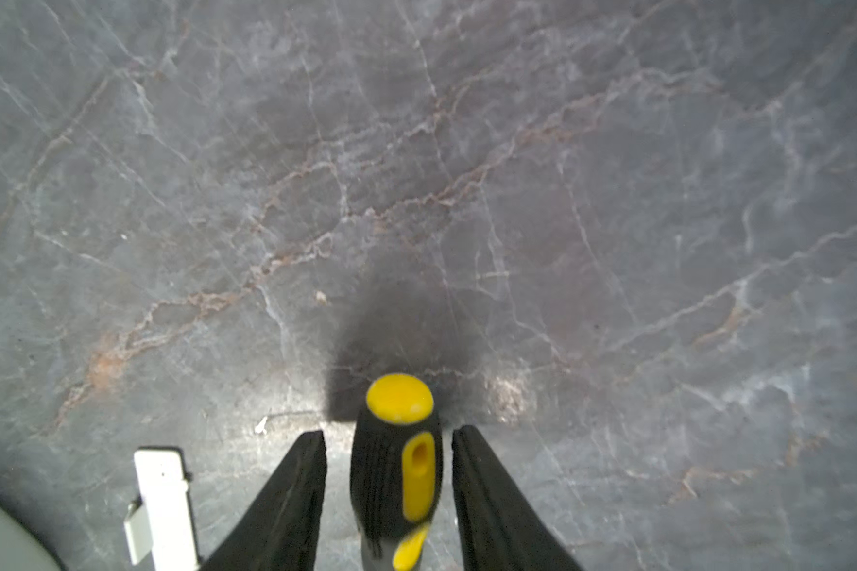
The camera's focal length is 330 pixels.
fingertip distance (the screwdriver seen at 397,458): 1.6 cm
